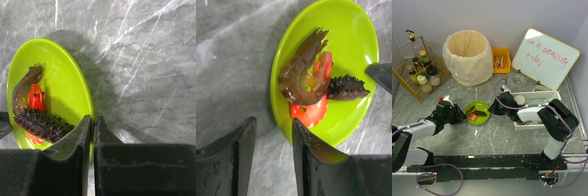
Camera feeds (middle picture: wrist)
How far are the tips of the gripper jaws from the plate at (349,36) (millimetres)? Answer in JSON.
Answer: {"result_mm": 123}
